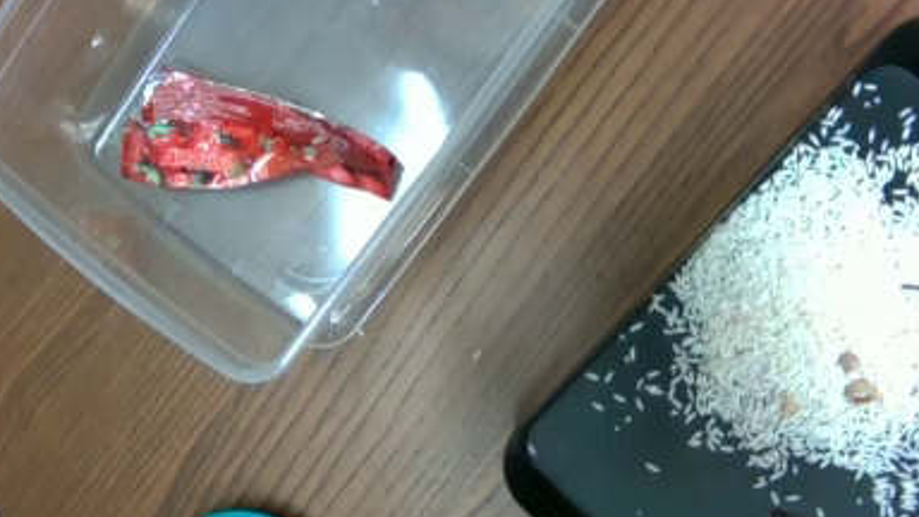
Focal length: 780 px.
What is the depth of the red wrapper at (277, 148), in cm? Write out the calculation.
Physical size ~ 13.3 cm
Endpoints: (133, 120), (398, 173)
Apparent size = sqrt((398 - 133)**2 + (173 - 120)**2) = 270 px
Depth = focal length * physical size / apparent size = 780 * 13.3 / 270 = 38.4 cm
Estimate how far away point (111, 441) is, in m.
0.417
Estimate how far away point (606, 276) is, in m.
0.371
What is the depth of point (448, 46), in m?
0.384
